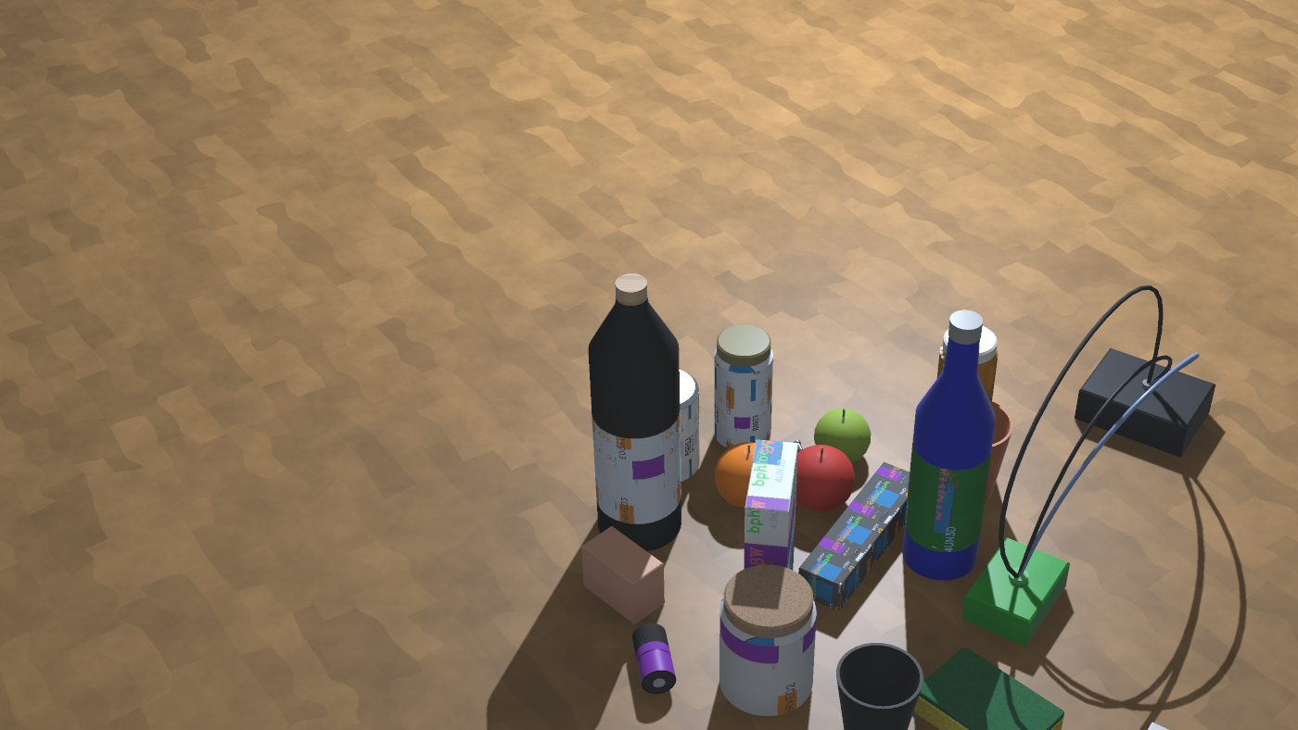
**Question:** Give me the range from the camera to the box at (858,537). Give it in m.
**Answer:** Roughly 1.76 metres.

**Question:** Need depth of the battery at (654,659) from the camera. Give it in m.
**Answer:** Roughly 1.64 metres.

**Question:** How much distance separates the camera from the spot at pixel (291,71)? Give it in m.
**Answer:** Roughly 2.61 metres.

**Question:** Work out how far the spot at pixel (593,582) is from the camera's viewpoint. Give it in m.
**Answer:** Roughly 1.74 metres.

**Question:** If you stretched a string from the box at (858,537) straight to the bottle at (636,420), how long would it be? Give it in m.
**Answer:** Roughly 0.26 metres.

**Question:** Depth estimate for the spot at pixel (718,295), please. Give it in m.
**Answer:** Roughly 2.14 metres.

**Question:** I need the actual distance from the battery at (654,659) to the spot at pixel (718,295), not the on-screen one. Give it in m.
**Answer:** Roughly 0.62 metres.

**Question:** what depth is the bottle at (636,420) at
Give it in m.
**Answer:** Roughly 1.69 metres.

